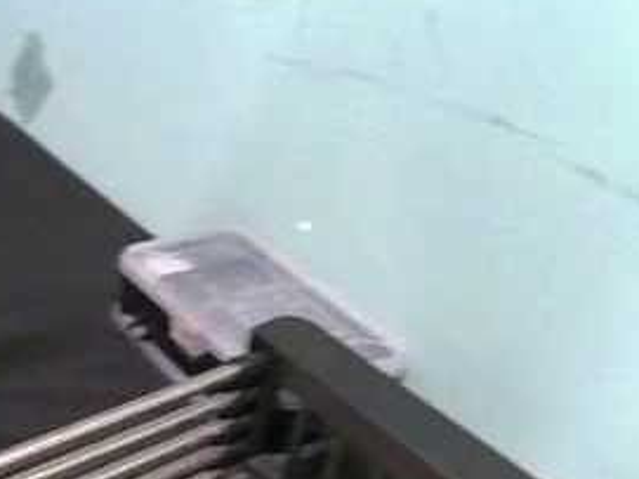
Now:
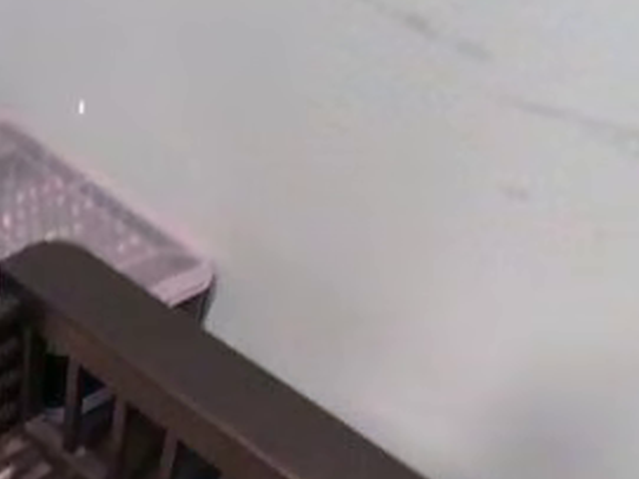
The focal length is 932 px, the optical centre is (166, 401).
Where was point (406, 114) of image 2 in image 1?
[582, 243]
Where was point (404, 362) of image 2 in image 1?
[565, 442]
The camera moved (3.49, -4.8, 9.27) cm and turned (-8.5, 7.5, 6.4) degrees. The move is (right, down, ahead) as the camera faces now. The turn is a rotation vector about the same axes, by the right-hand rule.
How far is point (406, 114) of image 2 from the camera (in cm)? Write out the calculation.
Match in image 1: (582, 243)
Lens distortion: small
Without the rotation = (582, 243) rotated by (8.5, -7.5, -6.4) degrees = (429, 68)
Shift in y = 68 - 114 = -46 px
Pixels from centre = 68 - 401 = -333 px
Depth = (focal length × move down - pixels from centre × move ahead) / shift = (932 × (-4.8) - (-333) × 9.27) / (-46) = (-4473.6 - (-3086.91)) / (-46) = -1386.69 / (-46) = 30.1 cm
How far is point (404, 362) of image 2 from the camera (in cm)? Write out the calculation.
Match in image 1: (565, 442)
Lens distortion: small
Without the rotation = (565, 442) rotated by (8.5, -7.5, -6.4) degrees = (424, 268)
Shift in y = 268 - 362 = -94 px
Pixels from centre = 268 - 401 = -133 px
Depth = (focal length × move down - pixels from centre × move ahead) / shift = (932 × (-4.8) - (-133) × 9.27) / (-94) = (-4473.6 - (-1232.91)) / (-94) = -3240.69 / (-94) = 34.5 cm
